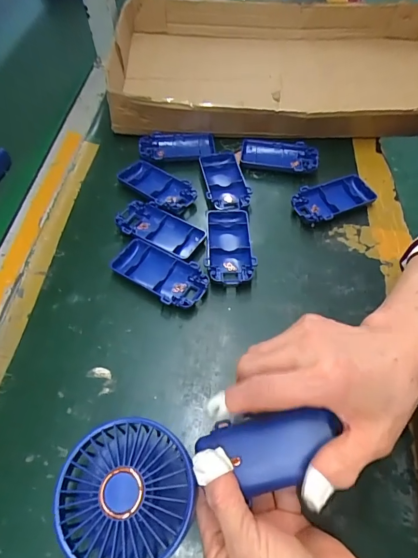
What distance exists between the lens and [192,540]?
24.8 centimetres

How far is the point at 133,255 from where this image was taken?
378 millimetres

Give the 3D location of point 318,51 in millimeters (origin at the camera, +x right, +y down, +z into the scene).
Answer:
(197, -410, 667)

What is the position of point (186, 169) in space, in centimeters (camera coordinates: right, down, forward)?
(-2.8, -13.4, 45.4)

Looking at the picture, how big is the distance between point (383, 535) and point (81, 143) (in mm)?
512

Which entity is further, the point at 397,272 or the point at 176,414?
the point at 397,272

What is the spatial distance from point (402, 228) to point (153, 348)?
0.982 feet

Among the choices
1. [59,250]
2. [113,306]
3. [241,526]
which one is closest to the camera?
[241,526]

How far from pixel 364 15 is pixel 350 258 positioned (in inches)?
19.85

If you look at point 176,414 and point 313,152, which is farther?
point 313,152

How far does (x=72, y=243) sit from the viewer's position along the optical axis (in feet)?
1.29

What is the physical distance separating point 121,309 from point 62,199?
17.1 centimetres

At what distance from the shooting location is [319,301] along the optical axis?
0.36 m

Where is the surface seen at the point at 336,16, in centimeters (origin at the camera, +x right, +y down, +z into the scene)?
(21.6, -44.5, 62.6)

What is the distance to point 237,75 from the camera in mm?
698

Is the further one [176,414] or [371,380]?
[176,414]

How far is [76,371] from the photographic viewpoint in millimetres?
315

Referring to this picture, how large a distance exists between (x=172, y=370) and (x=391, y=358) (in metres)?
0.17

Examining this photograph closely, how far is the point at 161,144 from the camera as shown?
489 mm

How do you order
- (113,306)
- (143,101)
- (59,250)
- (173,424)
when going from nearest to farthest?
(173,424) → (113,306) → (59,250) → (143,101)

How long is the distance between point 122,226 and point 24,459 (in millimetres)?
226

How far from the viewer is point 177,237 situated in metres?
0.39

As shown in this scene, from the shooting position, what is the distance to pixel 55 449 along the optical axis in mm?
280
